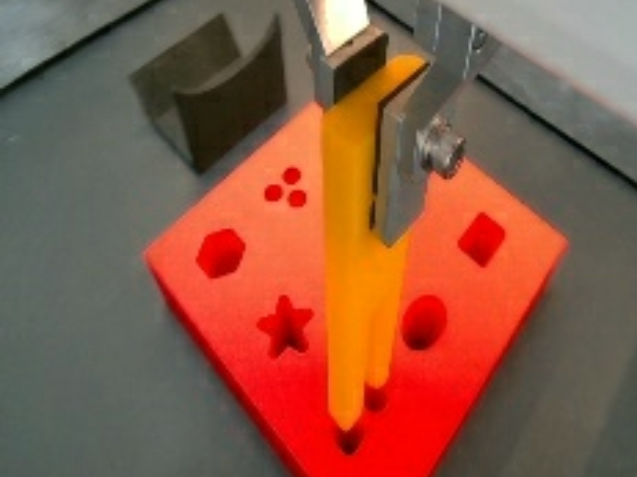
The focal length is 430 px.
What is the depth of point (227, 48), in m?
0.48
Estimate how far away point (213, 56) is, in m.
0.47
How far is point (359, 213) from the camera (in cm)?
13.7
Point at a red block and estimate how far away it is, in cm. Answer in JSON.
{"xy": [244, 268], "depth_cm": 31.3}
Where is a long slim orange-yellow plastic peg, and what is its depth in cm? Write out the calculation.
Location: (365, 277)
Endpoints: (343, 428), (375, 74)
Apparent size = sqrt((375 - 343)**2 + (428 - 74)**2) = 355 px
Real size ~ 14.2 cm
Depth = focal length * real size / apparent size = 430 * 14.2 / 355 = 17.2 cm
